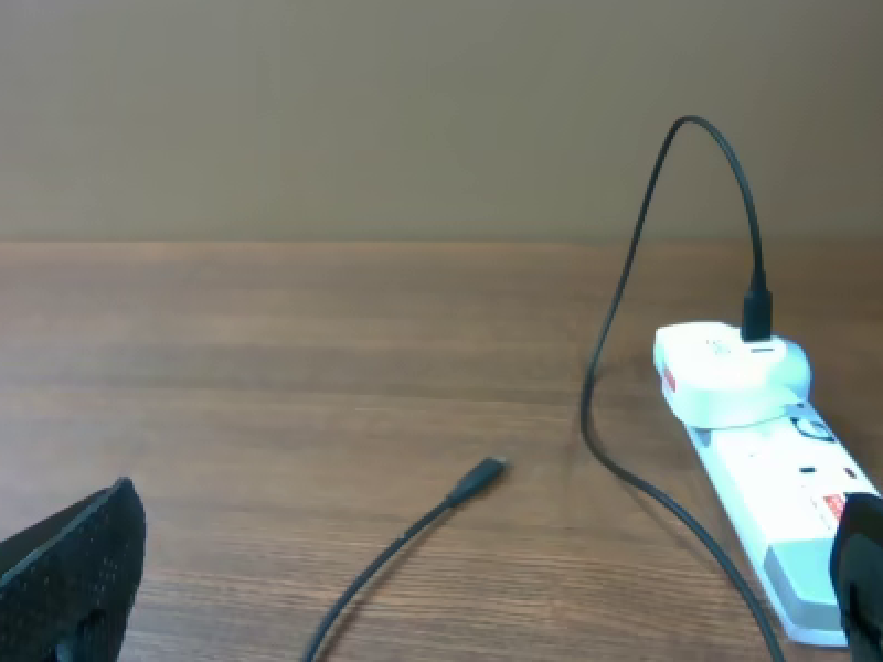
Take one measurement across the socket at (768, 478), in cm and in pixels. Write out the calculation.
True size ≈ 6.5 cm
Edges: (722, 502), (840, 442)
Apparent size = √((840 - 722)² + (502 - 442)²) = 132 px
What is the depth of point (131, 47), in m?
0.603
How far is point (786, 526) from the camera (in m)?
0.294
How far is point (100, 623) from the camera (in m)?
0.085
